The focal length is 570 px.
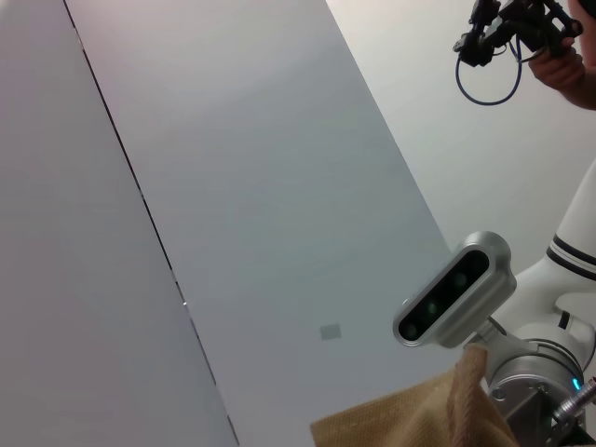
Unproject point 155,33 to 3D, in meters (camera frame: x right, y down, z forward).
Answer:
(-0.221, -0.310, 0.922)

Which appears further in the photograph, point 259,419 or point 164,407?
point 259,419

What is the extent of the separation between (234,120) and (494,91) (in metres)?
1.03

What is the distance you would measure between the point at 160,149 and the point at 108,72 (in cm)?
16.2

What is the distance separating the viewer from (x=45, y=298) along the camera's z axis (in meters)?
0.62

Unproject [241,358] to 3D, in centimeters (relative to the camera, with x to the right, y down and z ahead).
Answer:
(-7.7, 20.4, 86.9)

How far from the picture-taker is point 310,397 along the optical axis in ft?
2.77

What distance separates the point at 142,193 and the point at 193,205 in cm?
9.1

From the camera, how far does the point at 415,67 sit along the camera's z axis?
1755 millimetres

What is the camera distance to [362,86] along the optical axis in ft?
2.75

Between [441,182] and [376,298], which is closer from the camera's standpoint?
[376,298]

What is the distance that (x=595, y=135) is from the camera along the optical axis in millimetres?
1601

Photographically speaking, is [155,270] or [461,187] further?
[461,187]

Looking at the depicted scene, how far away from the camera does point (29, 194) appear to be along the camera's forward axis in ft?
2.22

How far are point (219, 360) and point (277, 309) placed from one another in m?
0.12

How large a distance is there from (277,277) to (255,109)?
0.26 metres

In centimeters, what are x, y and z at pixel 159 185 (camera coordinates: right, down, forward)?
(-21.2, -6.4, 91.2)

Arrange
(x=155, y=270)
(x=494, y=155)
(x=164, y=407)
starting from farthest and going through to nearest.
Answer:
(x=494, y=155) → (x=155, y=270) → (x=164, y=407)

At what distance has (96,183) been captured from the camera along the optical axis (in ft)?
2.68

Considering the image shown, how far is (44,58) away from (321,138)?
0.42m

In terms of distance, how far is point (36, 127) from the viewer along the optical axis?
2.451 feet

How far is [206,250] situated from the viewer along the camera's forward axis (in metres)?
0.89

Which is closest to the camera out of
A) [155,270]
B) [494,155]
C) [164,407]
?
[164,407]
